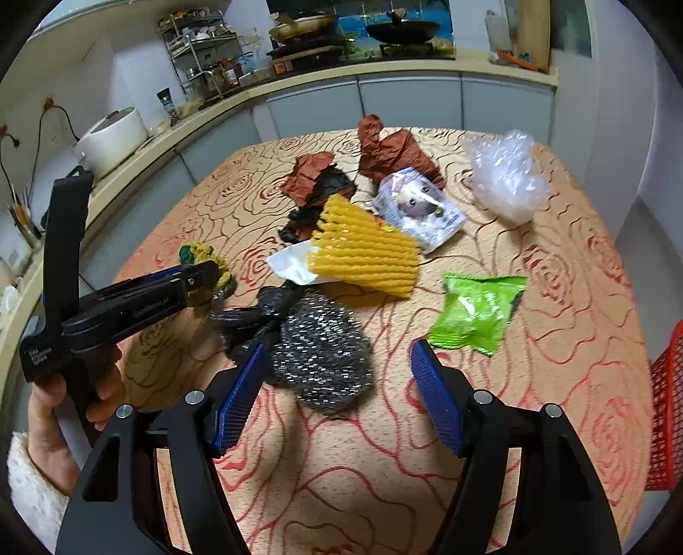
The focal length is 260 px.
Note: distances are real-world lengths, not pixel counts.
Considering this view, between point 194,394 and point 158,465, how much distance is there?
14.6 centimetres

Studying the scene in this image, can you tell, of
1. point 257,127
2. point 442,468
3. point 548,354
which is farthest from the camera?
point 257,127

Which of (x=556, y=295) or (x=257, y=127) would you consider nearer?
(x=556, y=295)

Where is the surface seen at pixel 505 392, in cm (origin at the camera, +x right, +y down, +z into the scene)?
(9.9, 6.8, 12.4)

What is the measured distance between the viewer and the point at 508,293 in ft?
0.466

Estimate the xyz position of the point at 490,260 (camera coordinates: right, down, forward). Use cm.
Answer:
(12.3, -1.6, 18.9)

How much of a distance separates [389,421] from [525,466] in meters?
0.090

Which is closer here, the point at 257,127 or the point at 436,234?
the point at 436,234

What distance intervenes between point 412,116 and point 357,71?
25.5 cm

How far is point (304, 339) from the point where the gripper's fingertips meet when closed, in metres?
0.020

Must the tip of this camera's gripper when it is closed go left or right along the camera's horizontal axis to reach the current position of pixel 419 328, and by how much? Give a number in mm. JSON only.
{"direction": "right", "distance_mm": 52}

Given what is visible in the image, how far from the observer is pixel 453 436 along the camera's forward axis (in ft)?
0.211

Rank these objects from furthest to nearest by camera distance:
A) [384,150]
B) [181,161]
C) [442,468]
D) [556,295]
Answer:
[181,161], [384,150], [556,295], [442,468]

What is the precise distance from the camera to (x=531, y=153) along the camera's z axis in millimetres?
175

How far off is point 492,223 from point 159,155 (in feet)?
2.362

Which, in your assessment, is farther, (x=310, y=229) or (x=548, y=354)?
(x=310, y=229)

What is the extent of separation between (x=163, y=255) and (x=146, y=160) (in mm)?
380

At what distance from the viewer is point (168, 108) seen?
72.6 centimetres

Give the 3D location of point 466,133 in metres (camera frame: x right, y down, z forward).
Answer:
(0.215, -0.247, 0.355)

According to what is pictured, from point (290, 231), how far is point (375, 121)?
14.2cm

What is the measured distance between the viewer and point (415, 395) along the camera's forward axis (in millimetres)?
139

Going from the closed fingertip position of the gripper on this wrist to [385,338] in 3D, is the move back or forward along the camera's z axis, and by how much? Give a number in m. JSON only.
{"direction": "forward", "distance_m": 0.039}

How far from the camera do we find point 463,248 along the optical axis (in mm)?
203

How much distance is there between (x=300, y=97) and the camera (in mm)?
798

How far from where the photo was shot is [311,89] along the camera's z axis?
768 millimetres

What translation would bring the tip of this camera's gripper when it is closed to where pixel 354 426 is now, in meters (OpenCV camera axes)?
(0.008, 0.048, 0.006)

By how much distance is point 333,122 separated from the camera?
865mm
